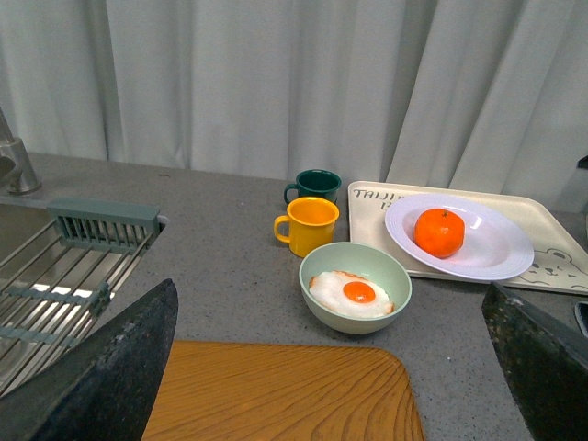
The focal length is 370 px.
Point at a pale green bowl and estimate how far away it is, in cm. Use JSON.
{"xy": [367, 323], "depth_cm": 39.1}
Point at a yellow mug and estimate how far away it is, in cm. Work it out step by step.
Position in the image: (308, 223)
Edges: (289, 245), (330, 201)
Size in the image = √((330 - 289)² + (245 - 201)²) = 60 px
Actual size ≈ 9.0 cm
Depth = focal length · actual size / size in the image = 370 · 9.0 / 60 = 55.5 cm
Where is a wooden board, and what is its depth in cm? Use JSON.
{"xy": [277, 396], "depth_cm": 34.8}
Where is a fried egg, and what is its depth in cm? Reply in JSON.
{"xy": [354, 292], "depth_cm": 45.5}
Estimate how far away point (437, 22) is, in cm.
55.5
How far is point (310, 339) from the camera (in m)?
0.420
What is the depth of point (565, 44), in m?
0.563
